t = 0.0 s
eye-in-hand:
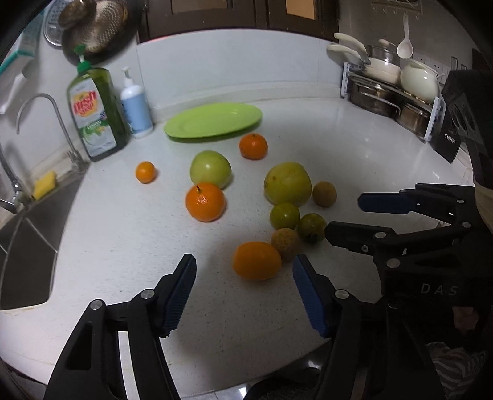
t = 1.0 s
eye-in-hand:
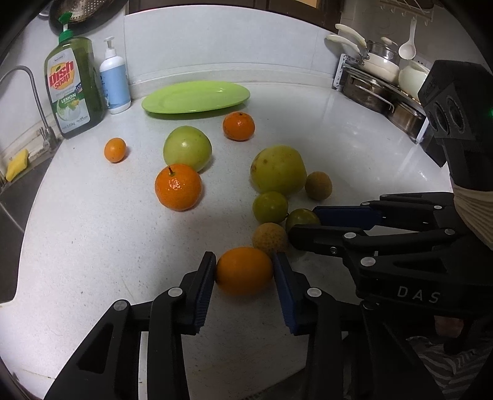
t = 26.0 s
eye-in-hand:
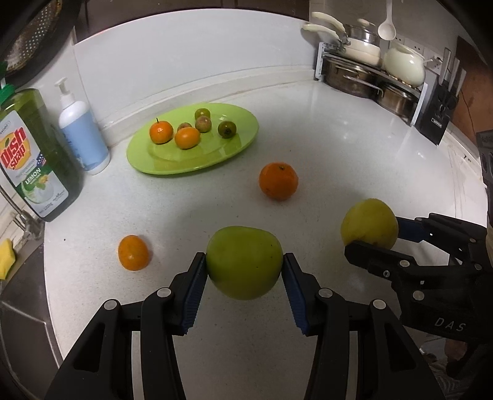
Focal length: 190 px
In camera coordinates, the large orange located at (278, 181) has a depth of 19 centimetres.
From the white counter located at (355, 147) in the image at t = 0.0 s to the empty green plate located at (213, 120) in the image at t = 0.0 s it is 32 centimetres.
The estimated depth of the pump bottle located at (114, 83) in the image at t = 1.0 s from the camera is 26 centimetres.
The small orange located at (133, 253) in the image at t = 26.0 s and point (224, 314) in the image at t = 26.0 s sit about 10 centimetres from each other.
